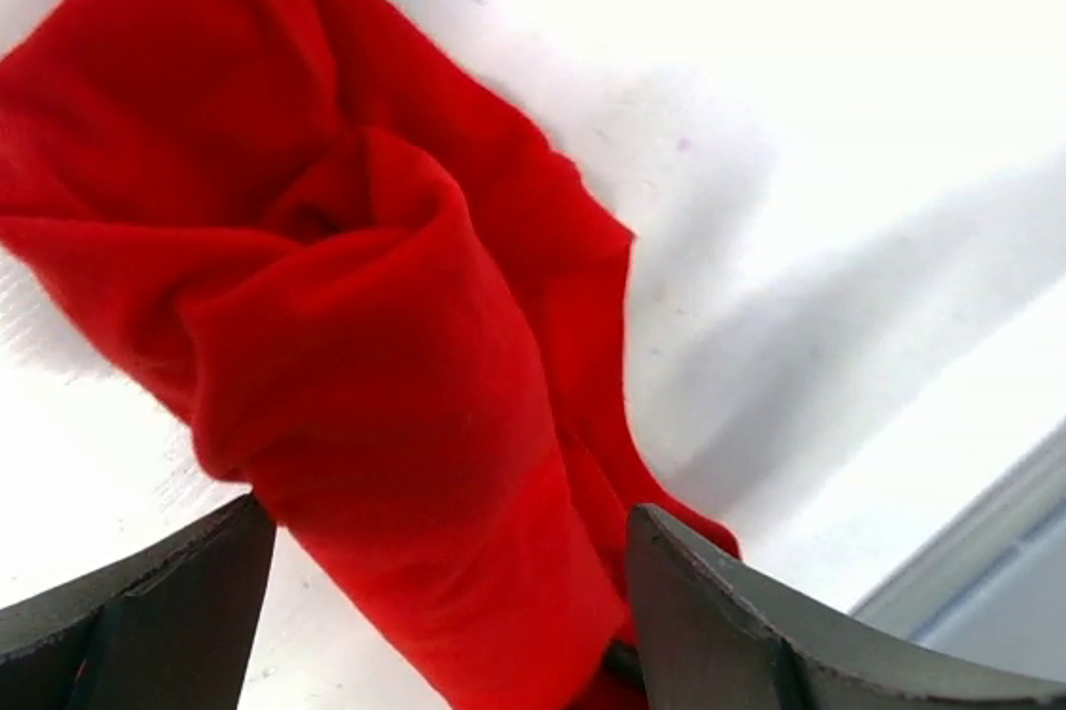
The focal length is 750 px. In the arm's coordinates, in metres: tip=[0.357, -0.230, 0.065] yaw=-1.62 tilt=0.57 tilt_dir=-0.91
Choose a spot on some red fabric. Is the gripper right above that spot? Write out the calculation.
Red fabric: at (325, 243)
Spot straight below the gripper: (447, 516)
Gap right in the image ≈ -0.018 m
Gap up in the image ≈ 0.054 m
Image right, in the arm's axes = (cos(yaw), sin(yaw)) = (cos(-1.62), sin(-1.62)) = (-0.049, -0.999)
Image up, in the arm's axes = (-sin(yaw), cos(yaw)) = (0.999, -0.049)
Move = gap right × image right + gap up × image up = -0.018 × (-0.049, -0.999) + 0.054 × (0.999, -0.049) = (0.055, 0.015) m
Goal = tip + move = (0.357, -0.230) + (0.055, 0.015) = (0.412, -0.215) m
Distance to move = √(0.055² + 0.015²) = 0.057 m
Lined up (within 0.02 m)? 0.057 ≥ 0.02, so no
